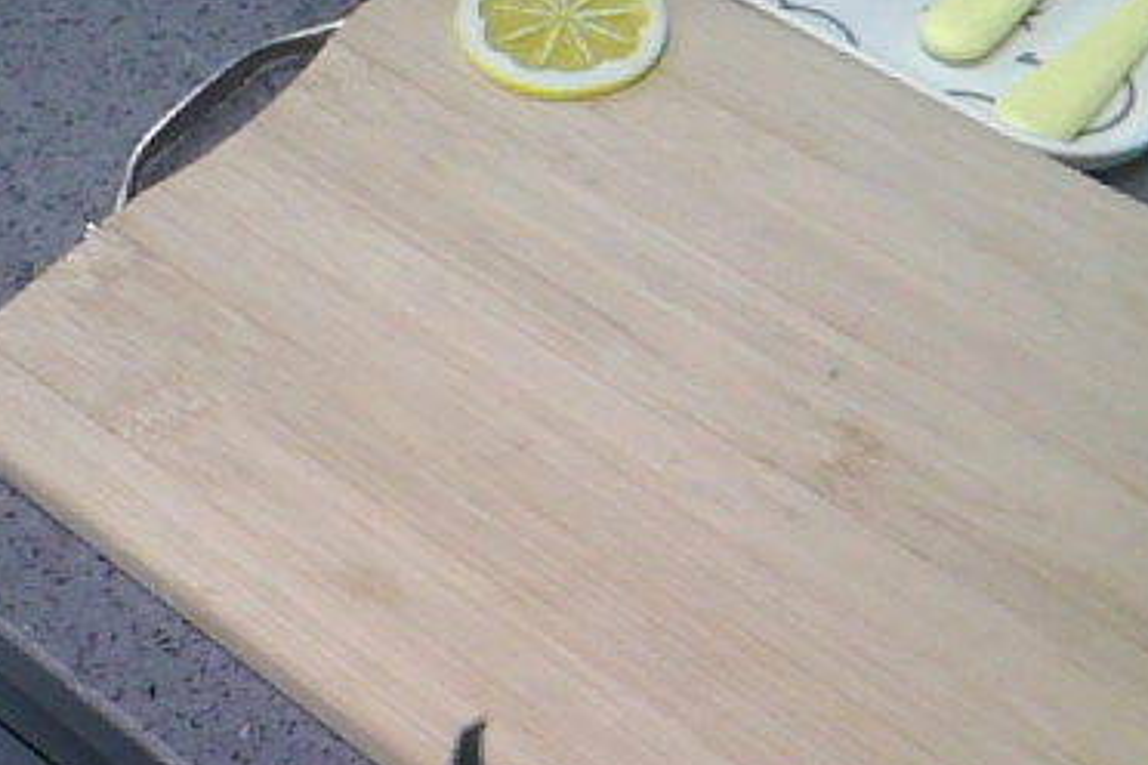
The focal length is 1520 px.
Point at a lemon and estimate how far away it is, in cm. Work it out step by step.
Position in the image: (553, 23)
Edge pixels: (458, 24), (665, 24)
Apparent size = 665 - 458 = 207 px
Physical size ≈ 5.7 cm
Depth = focal length × physical size / apparent size = 1520 × 5.7 / 207 = 41.9 cm
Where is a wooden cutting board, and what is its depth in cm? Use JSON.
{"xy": [890, 525], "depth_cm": 34.4}
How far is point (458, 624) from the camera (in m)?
0.330
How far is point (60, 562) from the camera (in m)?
0.353
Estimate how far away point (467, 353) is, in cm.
36.8
